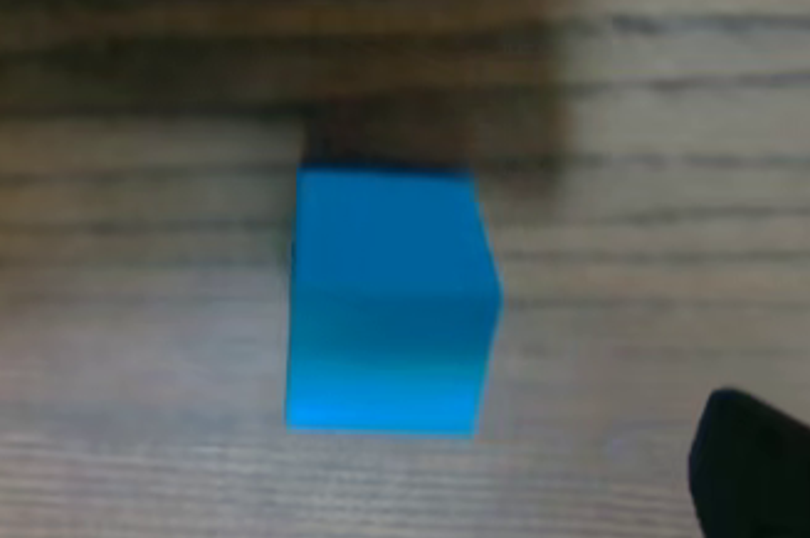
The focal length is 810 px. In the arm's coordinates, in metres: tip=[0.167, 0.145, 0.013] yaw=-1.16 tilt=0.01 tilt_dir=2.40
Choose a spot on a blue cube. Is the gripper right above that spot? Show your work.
Blue cube: pixel (391, 302)
Spot straight below the gripper: (296, 387)
Gap right in the image ≈ 0.011 m
Gap up in the image ≈ 0.014 m
Image right, in the arm's axes = (cos(yaw), sin(yaw)) = (cos(-1.16), sin(-1.16)) = (0.399, -0.917)
Image up, in the arm's axes = (-sin(yaw), cos(yaw)) = (0.917, 0.399)
Move = gap right × image right + gap up × image up = 0.011 × (0.399, -0.917) + 0.014 × (0.917, 0.399) = (0.017, -0.005) m
Goal = tip + move = (0.167, 0.145) + (0.017, -0.005) = (0.184, 0.140) m
Length of the move = √(0.017² + (-0.005)²) = 0.018 m
Lined up (within 0.02 m)? 0.018 < 0.02, so yes
